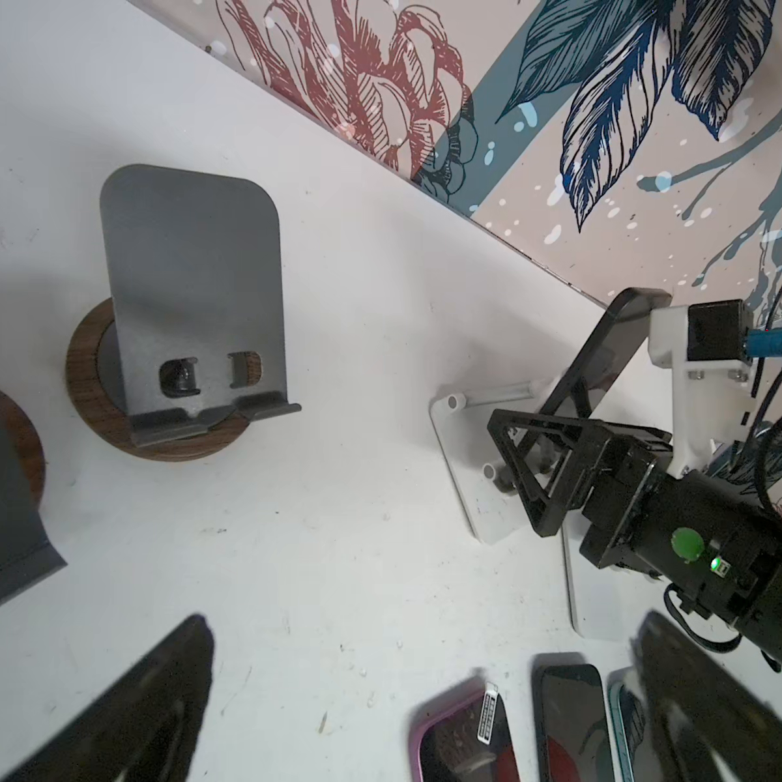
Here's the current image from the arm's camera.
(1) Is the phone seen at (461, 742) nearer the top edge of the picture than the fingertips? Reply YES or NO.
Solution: NO
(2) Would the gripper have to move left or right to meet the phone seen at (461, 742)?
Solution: right
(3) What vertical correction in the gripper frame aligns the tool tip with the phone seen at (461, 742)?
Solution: 0.202 metres down
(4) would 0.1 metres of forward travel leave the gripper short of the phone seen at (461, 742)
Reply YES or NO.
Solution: NO
